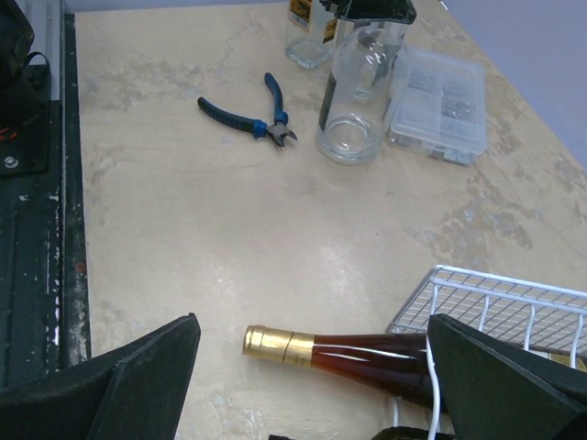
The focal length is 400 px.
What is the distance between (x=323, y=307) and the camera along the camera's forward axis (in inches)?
16.93

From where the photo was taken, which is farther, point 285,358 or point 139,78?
point 139,78

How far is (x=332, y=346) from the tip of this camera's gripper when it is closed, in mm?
222

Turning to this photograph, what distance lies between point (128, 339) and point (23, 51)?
34.5 centimetres

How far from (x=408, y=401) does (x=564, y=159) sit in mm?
484

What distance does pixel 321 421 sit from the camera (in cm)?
36.7

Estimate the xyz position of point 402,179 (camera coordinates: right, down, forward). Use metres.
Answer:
(0.150, -0.056, 0.542)

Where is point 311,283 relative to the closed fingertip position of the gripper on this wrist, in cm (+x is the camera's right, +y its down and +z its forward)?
(1.3, 3.4, 29.9)

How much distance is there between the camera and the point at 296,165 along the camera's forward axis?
1.771ft

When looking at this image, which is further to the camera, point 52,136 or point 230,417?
point 52,136

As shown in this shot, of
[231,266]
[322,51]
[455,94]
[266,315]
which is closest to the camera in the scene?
[266,315]

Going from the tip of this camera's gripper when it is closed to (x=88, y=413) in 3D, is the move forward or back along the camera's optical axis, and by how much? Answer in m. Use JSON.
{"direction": "back", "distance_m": 0.069}

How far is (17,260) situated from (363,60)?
0.432m

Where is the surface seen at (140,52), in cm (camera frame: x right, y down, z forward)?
(-24.0, -26.4, 64.4)

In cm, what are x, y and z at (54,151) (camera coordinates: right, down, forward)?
(-29.6, -8.5, 51.2)

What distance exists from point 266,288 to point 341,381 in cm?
12.5

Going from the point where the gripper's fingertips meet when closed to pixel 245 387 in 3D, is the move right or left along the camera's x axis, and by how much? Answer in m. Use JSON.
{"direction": "left", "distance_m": 0.053}

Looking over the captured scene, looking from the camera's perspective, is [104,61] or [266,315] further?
[104,61]

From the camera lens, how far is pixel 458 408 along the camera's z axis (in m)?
0.113

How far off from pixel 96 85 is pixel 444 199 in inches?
20.48

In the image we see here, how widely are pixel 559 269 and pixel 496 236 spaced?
8.6 centimetres

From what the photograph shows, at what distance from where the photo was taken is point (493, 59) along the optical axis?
0.735 meters

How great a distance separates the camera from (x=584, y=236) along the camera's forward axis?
514 millimetres

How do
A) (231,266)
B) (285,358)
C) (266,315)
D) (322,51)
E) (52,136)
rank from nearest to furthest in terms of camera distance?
(285,358) < (266,315) < (231,266) < (52,136) < (322,51)

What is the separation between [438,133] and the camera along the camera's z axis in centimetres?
54.3

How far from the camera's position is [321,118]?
0.530 metres

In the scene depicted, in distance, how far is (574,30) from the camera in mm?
578
